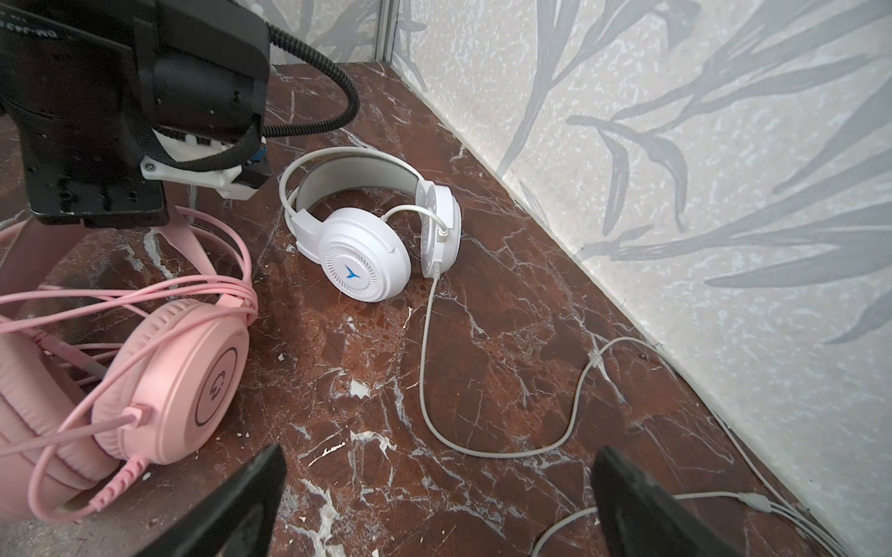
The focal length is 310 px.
Were the photo printed and hung upside down on a wall, which of the white headphones located at [354, 244] or the pink headphones located at [159, 401] would be seen nearer the floor?

the white headphones

Would a gripper moving from the pink headphones located at [159, 401] to the white headphones located at [354, 244] need to go rightward in the frame?

yes

If the white headphones located at [354, 244] were put where the pink headphones located at [159, 401] is and the pink headphones located at [159, 401] where the white headphones located at [354, 244] is, would the pink headphones located at [159, 401] be moving away from the camera?

yes

Calling sorted(objects, key=lambda o: o.y) on pixel coordinates with y pointing down, which is first, the pink headphones located at [159, 401] or the white headphones located at [354, 244]?

the white headphones

Is it false that the pink headphones located at [159, 401] is closer to the camera than the white headphones located at [354, 244]?

no

Coming at the white headphones located at [354, 244] from the same side as the pink headphones located at [159, 401]: is that the right or left in the camera image?

left

